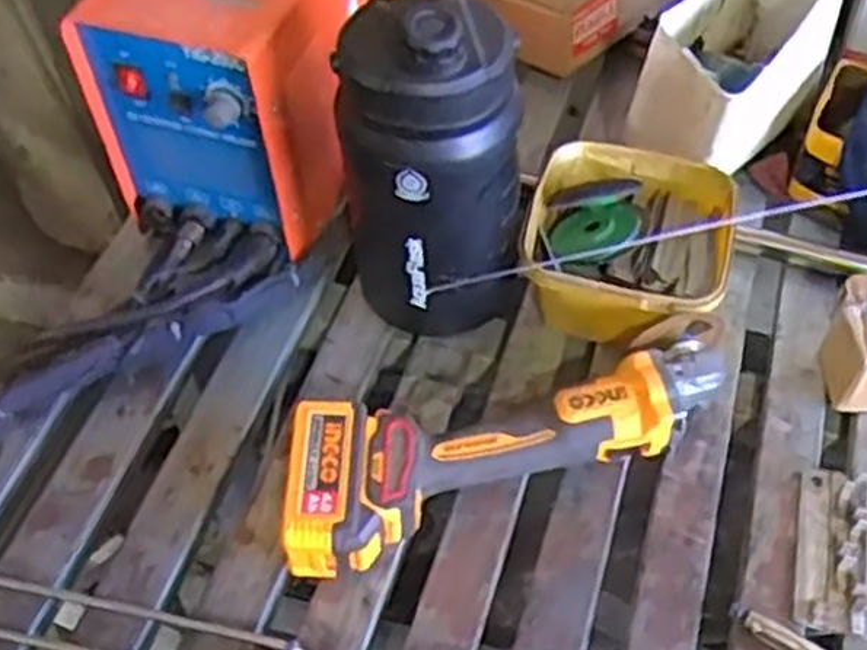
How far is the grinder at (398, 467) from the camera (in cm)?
78.0
